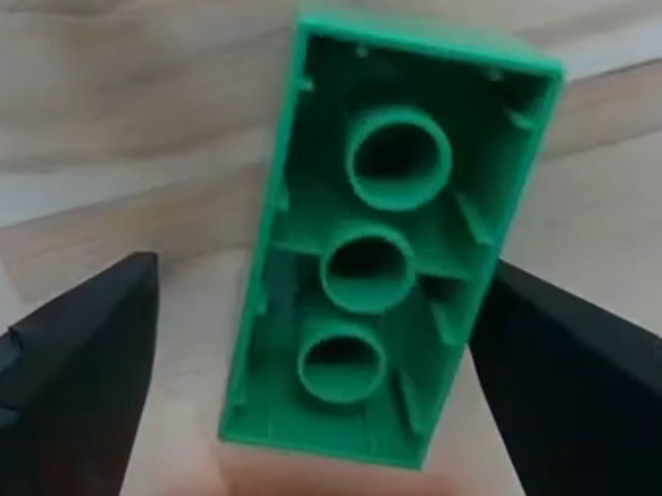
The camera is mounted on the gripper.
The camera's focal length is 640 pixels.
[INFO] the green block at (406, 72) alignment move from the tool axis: 0.009 metres to the right, then 0.038 metres up
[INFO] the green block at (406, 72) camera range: 0.087 metres
